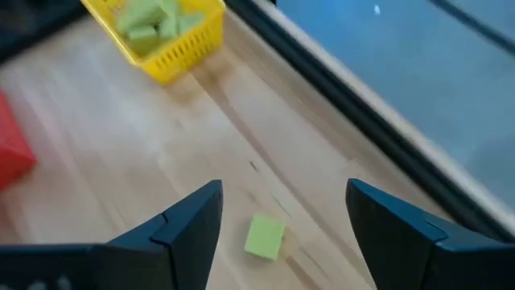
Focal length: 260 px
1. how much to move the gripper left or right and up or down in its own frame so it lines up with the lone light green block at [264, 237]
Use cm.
left 0.9 and down 10.1
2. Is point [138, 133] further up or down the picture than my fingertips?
up
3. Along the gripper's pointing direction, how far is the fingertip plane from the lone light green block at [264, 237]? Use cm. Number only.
9.1
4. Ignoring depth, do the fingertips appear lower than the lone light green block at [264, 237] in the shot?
no
